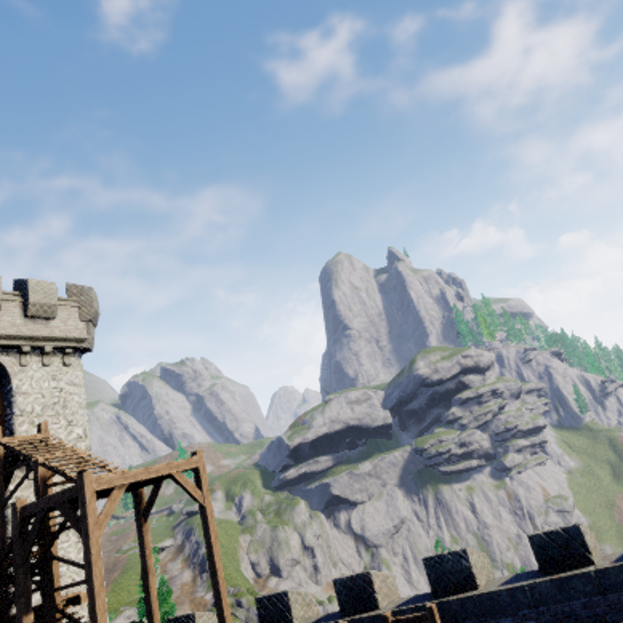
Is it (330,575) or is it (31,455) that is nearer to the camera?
(31,455)

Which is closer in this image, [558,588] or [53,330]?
[558,588]

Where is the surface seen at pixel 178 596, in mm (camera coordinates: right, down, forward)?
(-15550, 34373, 70831)

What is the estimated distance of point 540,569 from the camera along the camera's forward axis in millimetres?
12858

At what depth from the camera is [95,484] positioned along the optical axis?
14.9 metres

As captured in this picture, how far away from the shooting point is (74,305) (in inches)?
1097

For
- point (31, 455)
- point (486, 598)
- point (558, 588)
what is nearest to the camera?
point (558, 588)

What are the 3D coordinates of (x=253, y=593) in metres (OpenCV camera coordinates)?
(-5.92, 32.01, 65.47)

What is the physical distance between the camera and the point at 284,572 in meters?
80.3

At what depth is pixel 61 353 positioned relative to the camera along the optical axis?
2710 cm

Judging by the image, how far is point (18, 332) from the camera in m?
25.2

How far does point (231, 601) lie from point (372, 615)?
55.8 meters

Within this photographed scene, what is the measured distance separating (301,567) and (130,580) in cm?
2341

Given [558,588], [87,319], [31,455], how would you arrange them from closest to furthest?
[558,588], [31,455], [87,319]

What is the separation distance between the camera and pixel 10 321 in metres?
25.1

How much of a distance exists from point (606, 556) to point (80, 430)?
74.6ft

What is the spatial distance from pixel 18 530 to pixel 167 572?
6914 centimetres

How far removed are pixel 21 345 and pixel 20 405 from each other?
2711 mm

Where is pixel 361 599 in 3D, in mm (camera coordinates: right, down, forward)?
(1568, 7931, 15470)

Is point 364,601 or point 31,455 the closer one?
point 364,601

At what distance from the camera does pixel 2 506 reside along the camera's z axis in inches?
806

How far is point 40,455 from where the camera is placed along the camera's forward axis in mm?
20051

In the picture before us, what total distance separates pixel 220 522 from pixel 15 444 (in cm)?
7112
